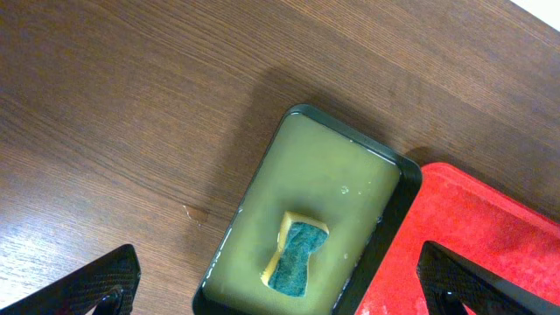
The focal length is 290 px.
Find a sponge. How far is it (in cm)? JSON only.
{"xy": [304, 232], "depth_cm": 33.4}
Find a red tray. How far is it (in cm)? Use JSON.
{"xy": [461, 215], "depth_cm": 39.6}
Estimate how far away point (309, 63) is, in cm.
34.1
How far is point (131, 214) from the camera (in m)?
0.33
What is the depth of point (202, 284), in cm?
33.4
